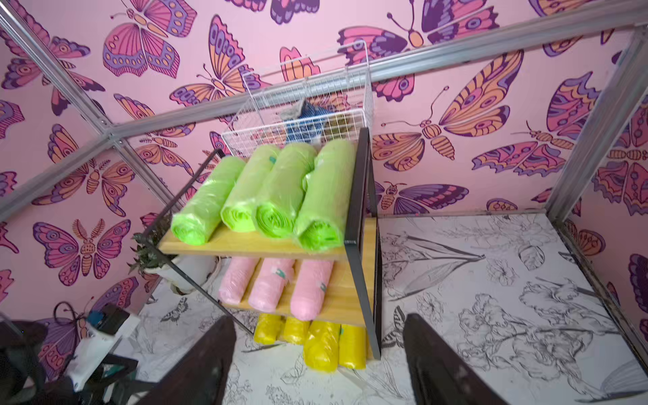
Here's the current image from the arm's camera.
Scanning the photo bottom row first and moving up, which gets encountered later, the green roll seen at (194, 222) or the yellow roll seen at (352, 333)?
the green roll
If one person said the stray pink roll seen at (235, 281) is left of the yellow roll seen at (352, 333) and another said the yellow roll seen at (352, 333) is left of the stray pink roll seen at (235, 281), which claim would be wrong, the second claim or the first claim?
the second claim
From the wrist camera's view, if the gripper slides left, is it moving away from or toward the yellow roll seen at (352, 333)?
away from
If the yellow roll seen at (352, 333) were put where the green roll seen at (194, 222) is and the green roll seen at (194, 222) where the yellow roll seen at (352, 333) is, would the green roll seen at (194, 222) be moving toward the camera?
no
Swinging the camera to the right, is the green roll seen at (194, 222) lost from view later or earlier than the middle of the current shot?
earlier
